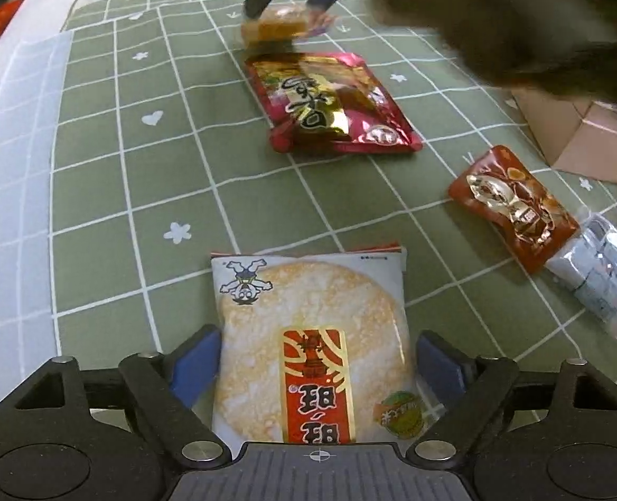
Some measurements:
Seen from the camera, of the rice cracker @ (x=312, y=341) and the red snack bag @ (x=330, y=106) the further one is the red snack bag.
Between the spot at (x=440, y=80) and the spot at (x=450, y=251), the nearer to the camera turns out to be the spot at (x=450, y=251).
From the viewpoint of this photo, the spot at (x=367, y=413) is thirteen centimetres away.
Of the two, the spot at (x=44, y=45) and the spot at (x=104, y=104), the farther is the spot at (x=44, y=45).
Measured from the camera, the spot at (x=371, y=133) is twenty-three centimetres away.
